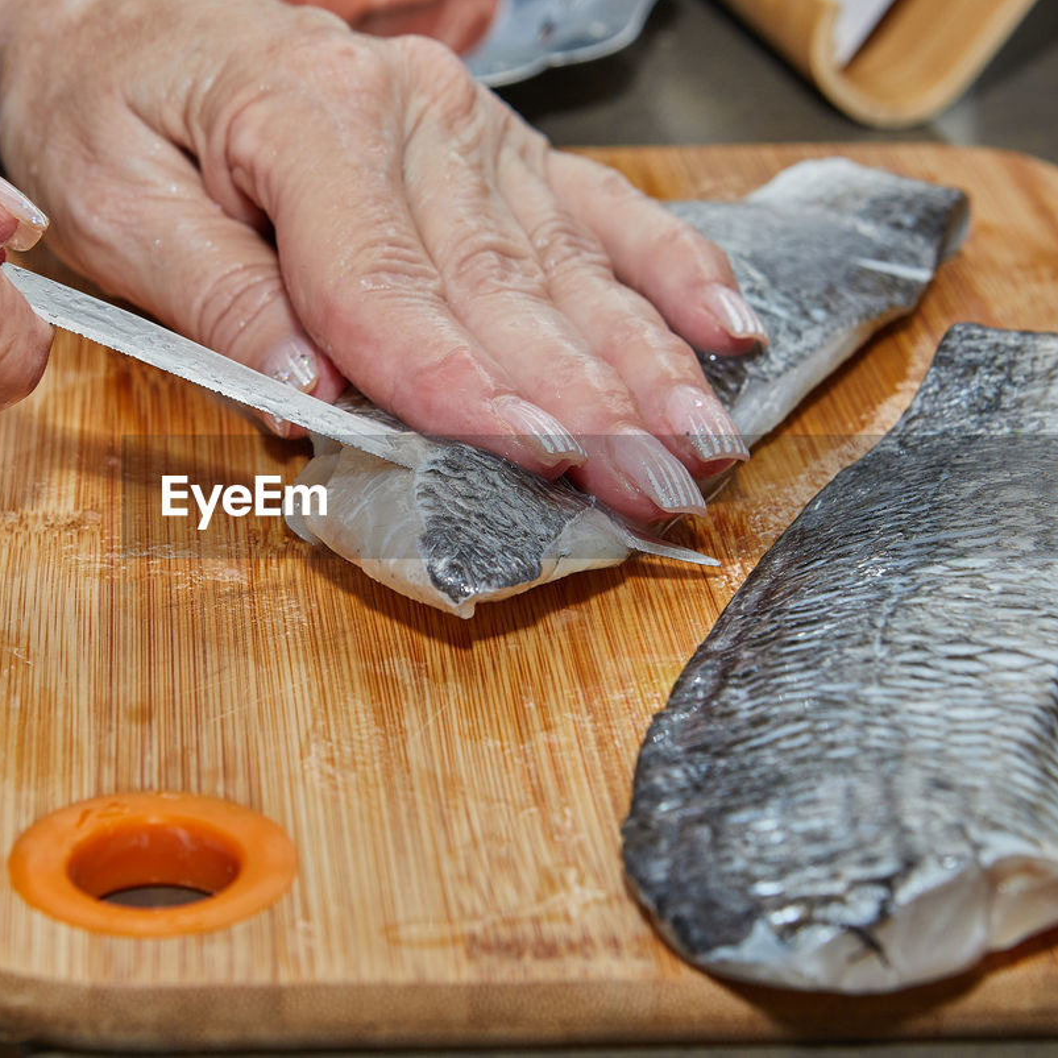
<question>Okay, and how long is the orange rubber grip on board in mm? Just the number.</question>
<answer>49</answer>
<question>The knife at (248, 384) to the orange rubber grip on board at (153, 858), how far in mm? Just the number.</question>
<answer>97</answer>
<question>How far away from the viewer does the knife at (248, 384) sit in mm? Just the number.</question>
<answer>438</answer>
